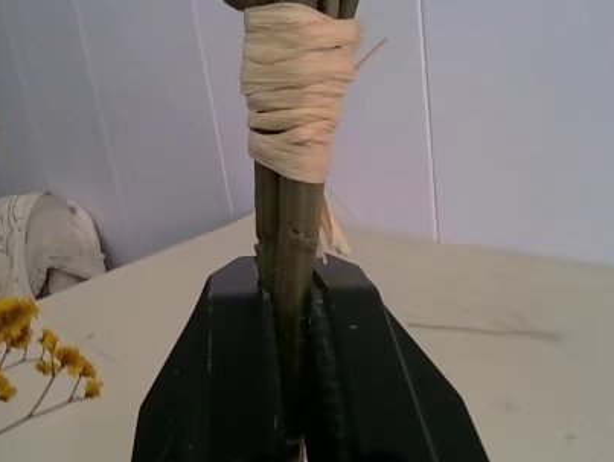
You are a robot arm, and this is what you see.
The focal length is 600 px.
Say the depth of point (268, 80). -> Point (268, 80) lies at roughly 7.3 centimeters from the camera.
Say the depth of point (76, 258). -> Point (76, 258) lies at roughly 115.6 centimeters from the camera.
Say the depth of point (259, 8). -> Point (259, 8) lies at roughly 7.3 centimeters from the camera.
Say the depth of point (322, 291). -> Point (322, 291) lies at roughly 8.0 centimeters from the camera.
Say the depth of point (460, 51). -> Point (460, 51) lies at roughly 61.2 centimeters from the camera.
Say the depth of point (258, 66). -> Point (258, 66) lies at roughly 7.4 centimeters from the camera.
